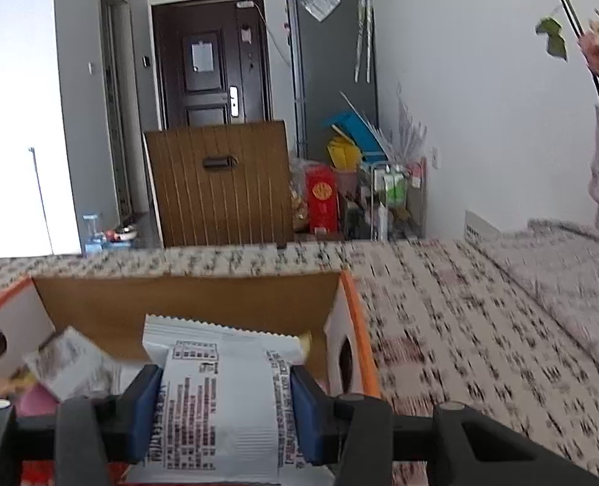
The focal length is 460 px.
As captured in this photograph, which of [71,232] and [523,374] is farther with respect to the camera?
[71,232]

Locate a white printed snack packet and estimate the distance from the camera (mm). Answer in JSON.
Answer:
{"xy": [224, 409], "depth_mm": 114}

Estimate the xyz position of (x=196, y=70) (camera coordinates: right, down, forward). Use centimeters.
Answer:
(-101.2, -179.8, 446.2)

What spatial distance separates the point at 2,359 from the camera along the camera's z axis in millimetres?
346

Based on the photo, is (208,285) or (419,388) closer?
(419,388)

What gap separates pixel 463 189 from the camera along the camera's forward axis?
63.10 inches

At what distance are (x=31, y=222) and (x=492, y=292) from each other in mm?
2868

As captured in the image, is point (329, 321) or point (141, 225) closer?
point (329, 321)

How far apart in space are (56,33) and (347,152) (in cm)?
190.6

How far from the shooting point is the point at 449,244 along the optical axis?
2.312 ft

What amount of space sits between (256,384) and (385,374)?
10.95 inches

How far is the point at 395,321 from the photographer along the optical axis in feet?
1.545

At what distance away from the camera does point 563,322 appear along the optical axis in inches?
16.99

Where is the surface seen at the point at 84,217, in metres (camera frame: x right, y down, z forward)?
(-1.377, -0.179, 2.760)

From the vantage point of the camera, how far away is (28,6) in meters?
2.216

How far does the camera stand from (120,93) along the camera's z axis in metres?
3.674

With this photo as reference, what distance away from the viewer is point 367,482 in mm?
64

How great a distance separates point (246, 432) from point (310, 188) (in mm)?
1816
